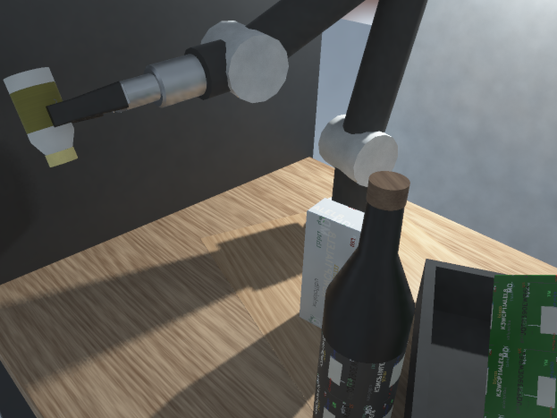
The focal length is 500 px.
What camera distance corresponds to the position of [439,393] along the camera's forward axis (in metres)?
0.572

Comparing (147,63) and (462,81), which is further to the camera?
(462,81)

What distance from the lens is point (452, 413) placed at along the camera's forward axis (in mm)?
549

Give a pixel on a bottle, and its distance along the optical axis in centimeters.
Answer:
(367, 315), 39.6 centimeters

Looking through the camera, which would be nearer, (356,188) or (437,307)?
(437,307)

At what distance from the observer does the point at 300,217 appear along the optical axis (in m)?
0.885

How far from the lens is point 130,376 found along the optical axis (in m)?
0.582

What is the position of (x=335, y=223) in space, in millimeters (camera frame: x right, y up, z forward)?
(65, -16, 567)

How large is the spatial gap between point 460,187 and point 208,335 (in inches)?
30.26

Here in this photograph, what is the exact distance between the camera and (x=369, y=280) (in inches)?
15.46

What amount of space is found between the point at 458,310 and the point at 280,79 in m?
0.388

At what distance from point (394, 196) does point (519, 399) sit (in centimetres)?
22.0

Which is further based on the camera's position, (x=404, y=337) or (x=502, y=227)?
(x=502, y=227)

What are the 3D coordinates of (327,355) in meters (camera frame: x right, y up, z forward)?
(0.043, -0.128, 0.440)

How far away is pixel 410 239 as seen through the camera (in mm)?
839

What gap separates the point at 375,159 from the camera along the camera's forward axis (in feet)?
2.455

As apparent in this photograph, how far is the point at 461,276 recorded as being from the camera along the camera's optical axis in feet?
2.135

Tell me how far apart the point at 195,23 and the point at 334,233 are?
1.347 ft
